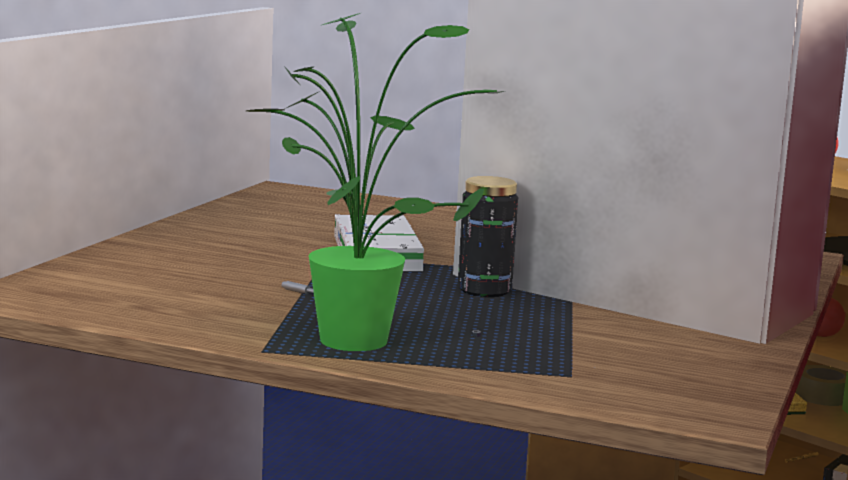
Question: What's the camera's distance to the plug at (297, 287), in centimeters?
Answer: Approximately 185cm.

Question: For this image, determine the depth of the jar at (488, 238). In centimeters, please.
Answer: Approximately 185cm.

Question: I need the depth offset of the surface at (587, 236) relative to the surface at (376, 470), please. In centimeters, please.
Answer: Approximately -145cm.

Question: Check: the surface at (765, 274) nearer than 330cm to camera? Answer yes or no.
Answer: Yes.

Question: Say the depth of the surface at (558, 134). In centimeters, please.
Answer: Approximately 184cm.

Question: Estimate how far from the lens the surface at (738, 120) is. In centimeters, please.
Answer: Approximately 170cm.

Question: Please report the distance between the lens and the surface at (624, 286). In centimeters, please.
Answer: Approximately 183cm.

